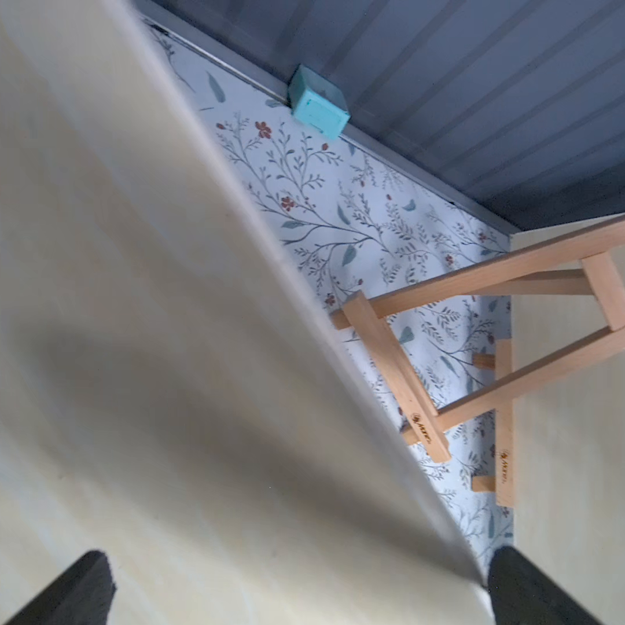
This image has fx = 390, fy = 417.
[request] Measure how far the small mint box at [318, 105] is from the gripper's fingertips.
1: 24.9cm
2: 43.8cm
[reply] 2
